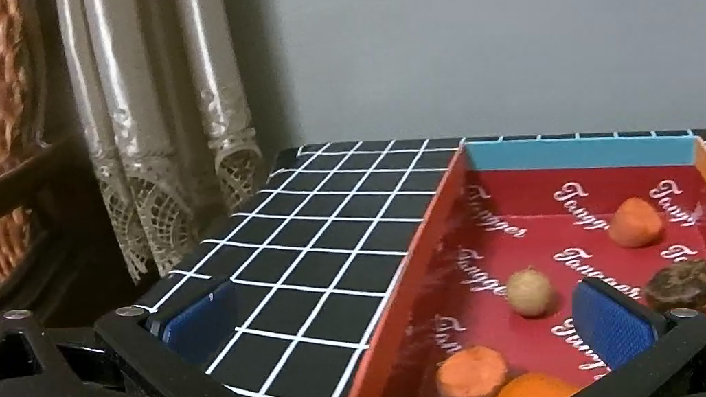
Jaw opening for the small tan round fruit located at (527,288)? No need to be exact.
2 cm
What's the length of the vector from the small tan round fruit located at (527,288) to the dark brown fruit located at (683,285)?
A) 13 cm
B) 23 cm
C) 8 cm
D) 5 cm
C
